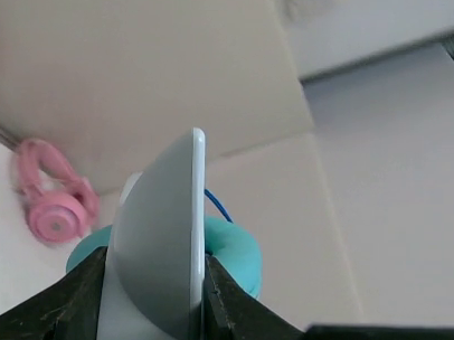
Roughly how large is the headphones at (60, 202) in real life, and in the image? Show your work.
Actual size ≈ 20.4 cm
Opposite edges: (43, 141), (71, 239)
Size in the image = sqrt((71 - 43)^2 + (239 - 141)^2) = 102 px
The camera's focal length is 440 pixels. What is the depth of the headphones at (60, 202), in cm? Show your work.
Distance = focal length * actual size / size in the image = 440 * 20.4 / 102 = 88.0 cm
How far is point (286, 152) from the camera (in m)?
0.950
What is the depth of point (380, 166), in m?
0.858
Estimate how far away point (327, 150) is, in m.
0.914
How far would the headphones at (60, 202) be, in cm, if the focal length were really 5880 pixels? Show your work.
Distance = focal length * actual size / size in the image = 5880 * 20.4 / 102 = 1176.0 cm
